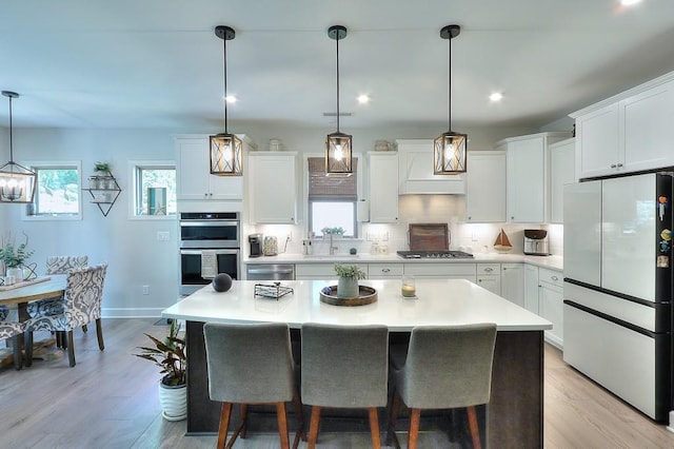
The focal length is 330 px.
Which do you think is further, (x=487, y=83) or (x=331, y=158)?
(x=487, y=83)

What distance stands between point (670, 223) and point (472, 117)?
255 centimetres

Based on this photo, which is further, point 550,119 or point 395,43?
point 550,119

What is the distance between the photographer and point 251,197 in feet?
14.8

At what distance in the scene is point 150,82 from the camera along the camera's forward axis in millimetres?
3182

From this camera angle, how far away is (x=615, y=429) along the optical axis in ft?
7.49

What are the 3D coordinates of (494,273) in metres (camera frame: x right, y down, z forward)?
(2.02, 0.63, 4.26)

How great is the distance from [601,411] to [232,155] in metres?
3.33

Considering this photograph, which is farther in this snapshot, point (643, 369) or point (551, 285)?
point (551, 285)

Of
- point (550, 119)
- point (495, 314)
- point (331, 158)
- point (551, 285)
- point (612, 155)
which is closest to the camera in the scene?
point (495, 314)

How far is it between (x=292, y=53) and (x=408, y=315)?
2134mm

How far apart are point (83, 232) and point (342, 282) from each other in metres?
4.53

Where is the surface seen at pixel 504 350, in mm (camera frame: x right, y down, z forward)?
(990, 742, 1953)

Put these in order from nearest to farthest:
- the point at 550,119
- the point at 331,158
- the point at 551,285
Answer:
the point at 331,158
the point at 551,285
the point at 550,119

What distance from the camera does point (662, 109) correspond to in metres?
2.37

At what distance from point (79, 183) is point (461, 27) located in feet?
17.3

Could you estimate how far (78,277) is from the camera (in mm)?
3293

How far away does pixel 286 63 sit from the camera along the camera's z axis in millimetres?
2785

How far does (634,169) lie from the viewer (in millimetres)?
2596

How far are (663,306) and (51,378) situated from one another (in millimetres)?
5054

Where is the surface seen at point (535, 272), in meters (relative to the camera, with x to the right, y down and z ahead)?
(2.39, 0.58, 3.99)

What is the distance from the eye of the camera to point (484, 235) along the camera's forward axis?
4867 mm

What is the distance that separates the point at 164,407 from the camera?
241 cm
